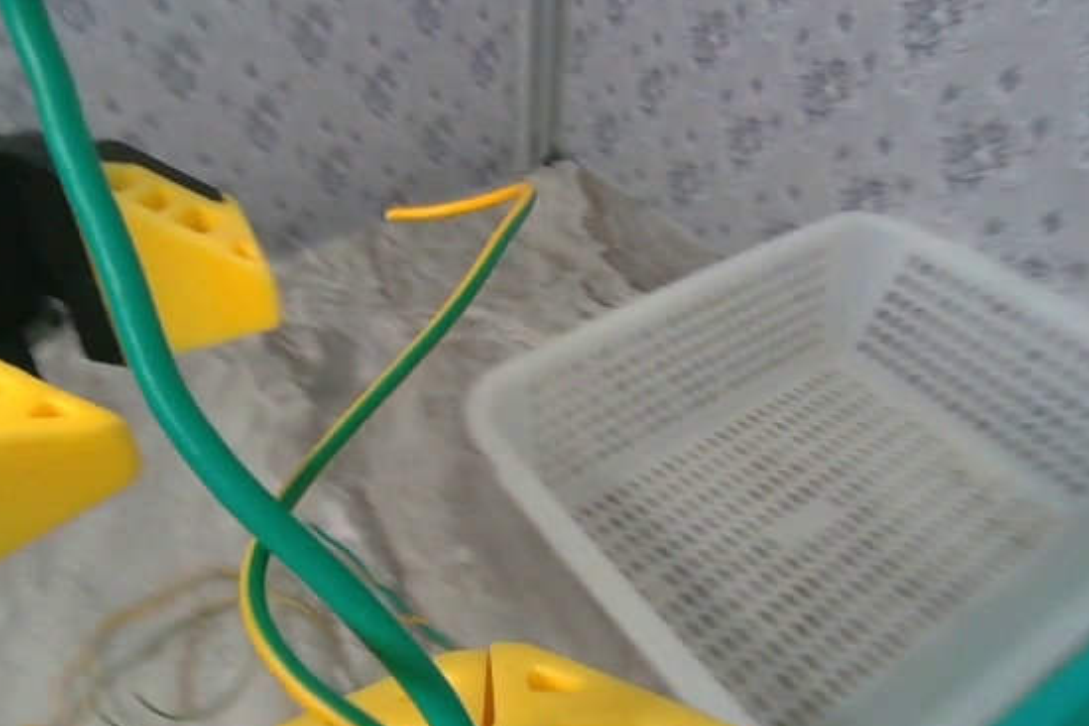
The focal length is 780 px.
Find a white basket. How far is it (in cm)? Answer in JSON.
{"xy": [818, 465], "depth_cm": 49.8}
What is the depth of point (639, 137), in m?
0.733
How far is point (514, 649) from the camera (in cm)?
9.0
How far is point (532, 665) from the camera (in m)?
0.085
